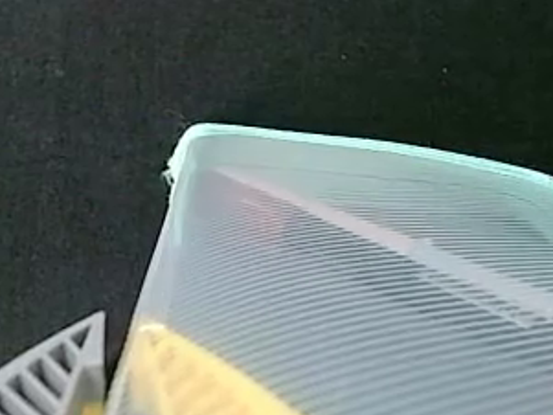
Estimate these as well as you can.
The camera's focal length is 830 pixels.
**Question:** From this vantage point, how far off is point (214, 123)? Roughly is fine. Tell me briefly.
**Answer:** Around 24cm.

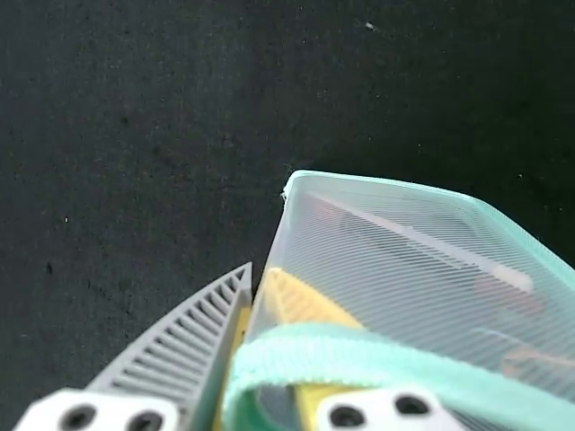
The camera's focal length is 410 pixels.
**Question:** From this vantage point, how far off is point (282, 98)? Roughly is fine. Tell me briefly.
**Answer:** Around 23cm.

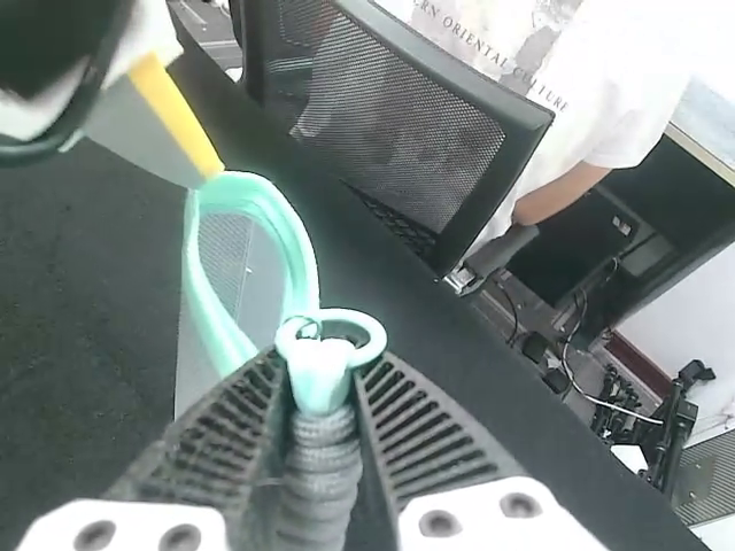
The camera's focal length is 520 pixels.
**Question:** From this vantage point, how far off is point (590, 512)? Roughly is fine. Tell me briefly.
**Answer:** Around 43cm.

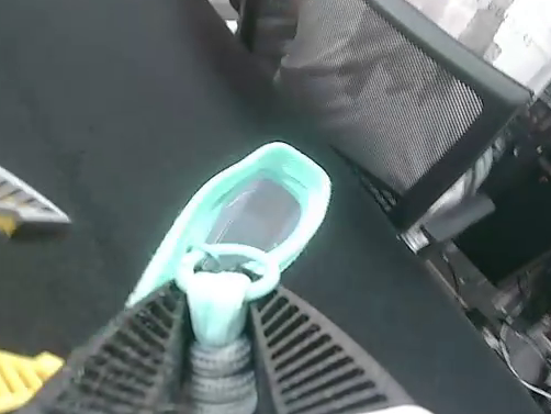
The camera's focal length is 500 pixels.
**Question:** From this vantage point, how far off is point (121, 78)? Roughly is fine. Tell me briefly.
**Answer:** Around 51cm.

